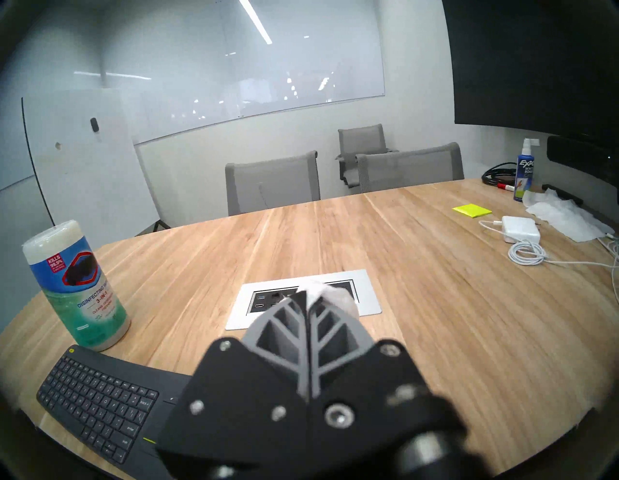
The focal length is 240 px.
[INFO] depth of the point at (x=172, y=186): 8.6ft
[INFO] the point at (x=267, y=41) depth estimate: 6.7ft
[INFO] larger camera distance the point at (x=318, y=59) or the point at (x=371, y=417): the point at (x=318, y=59)
